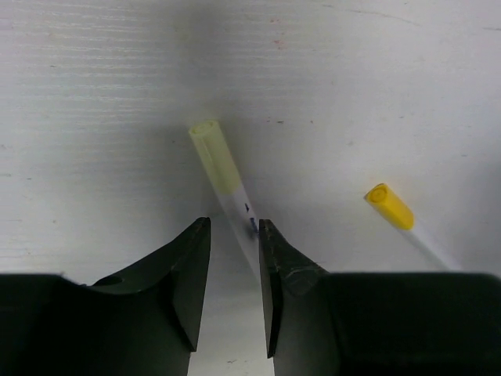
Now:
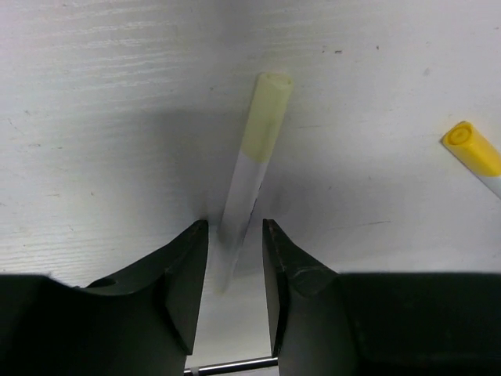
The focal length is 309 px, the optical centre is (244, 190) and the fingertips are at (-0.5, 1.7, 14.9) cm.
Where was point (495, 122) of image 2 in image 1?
[406, 186]
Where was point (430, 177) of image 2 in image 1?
[359, 226]
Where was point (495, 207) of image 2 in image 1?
[413, 254]
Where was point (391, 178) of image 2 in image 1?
[327, 225]
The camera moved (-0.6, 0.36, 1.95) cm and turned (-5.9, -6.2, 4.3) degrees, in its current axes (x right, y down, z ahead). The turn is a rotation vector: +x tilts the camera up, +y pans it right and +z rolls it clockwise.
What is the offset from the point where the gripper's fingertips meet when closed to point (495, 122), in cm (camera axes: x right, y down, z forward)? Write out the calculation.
Match in image 1: (406, 186)
Lens distortion: small
Corrected for the turn = (406, 186) rotated by (5.9, 6.2, -4.3) degrees = (451, 138)
Shift in x = 451 - 495 = -44 px
Pixels from centre = 451 - 244 = 207 px
Depth = (focal length * move right - pixels from centre * move ahead) / shift = (309 * (-0.6) - 207 * 1.95) / (-44) = (-185.4 - 403.65) / (-44) = -589.05 / (-44) = 13.4 cm
Right of the camera ~ 11.1 cm
Down from the camera ~ -3.0 cm
Offset = (right, down, depth) - fingertips = (11.1, -3.0, 13.4) - (-0.5, 1.7, 14.9) = (11.6, -4.7, -1.5) cm
Between the fingers? no
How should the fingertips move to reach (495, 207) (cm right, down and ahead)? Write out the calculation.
Match in image 1: (413, 254)
Lens distortion: small
Corrected for the turn = (413, 254) rotated by (5.9, 6.2, -4.3) degrees = (460, 210)
Shift in x = 460 - 495 = -35 px
Pixels from centre = 460 - 244 = 216 px
Depth = (focal length * move right - pixels from centre * move ahead) / shift = (309 * (-0.6) - 216 * 1.95) / (-35) = (-185.4 - 421.2) / (-35) = -606.6 / (-35) = 17.3 cm
Right of the camera ~ 14.3 cm
Down from the camera ~ 0.9 cm
Offset = (right, down, depth) - fingertips = (14.3, 0.9, 17.3) - (-0.5, 1.7, 14.9) = (14.8, -0.8, 2.4) cm
Between the fingers? no
